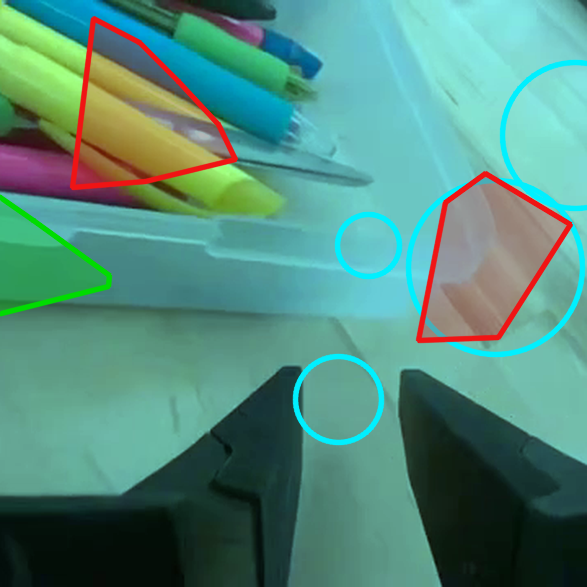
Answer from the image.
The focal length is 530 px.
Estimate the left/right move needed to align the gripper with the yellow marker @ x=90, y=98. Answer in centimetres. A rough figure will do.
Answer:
5 cm left, approximately.
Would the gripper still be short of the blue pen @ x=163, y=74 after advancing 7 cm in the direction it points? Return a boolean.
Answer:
false
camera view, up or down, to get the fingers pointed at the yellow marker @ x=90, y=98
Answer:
Should be up.
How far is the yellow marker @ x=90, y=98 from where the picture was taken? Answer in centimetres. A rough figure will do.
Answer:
Maybe 10 cm.
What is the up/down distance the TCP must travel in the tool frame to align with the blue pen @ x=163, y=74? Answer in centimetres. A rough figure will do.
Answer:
Go 6 cm up.
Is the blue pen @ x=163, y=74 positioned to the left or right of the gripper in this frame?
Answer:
I'm going with left.
